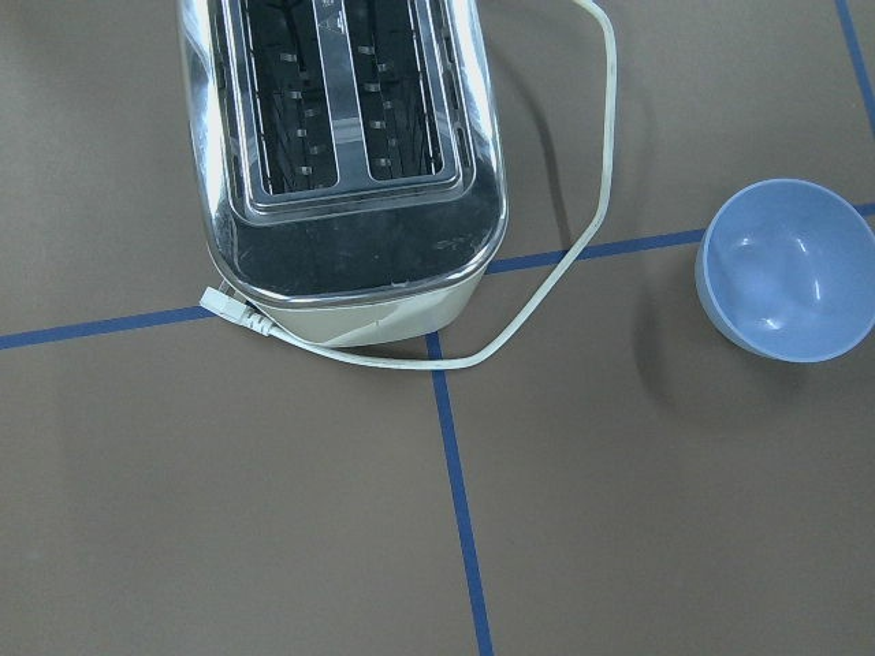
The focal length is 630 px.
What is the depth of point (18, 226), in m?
0.482
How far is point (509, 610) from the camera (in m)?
0.458
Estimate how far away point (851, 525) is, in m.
0.480
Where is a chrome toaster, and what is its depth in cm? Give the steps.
Location: (343, 149)
Edges: (197, 181), (499, 147)
Size in pixels = √((499 - 197)² + (181 - 147)²) = 304 px
Physical size ≈ 14.8 cm
Distance from the camera = focal length × physical size / size in pixels = 630 × 14.8 / 304 = 30.7 cm
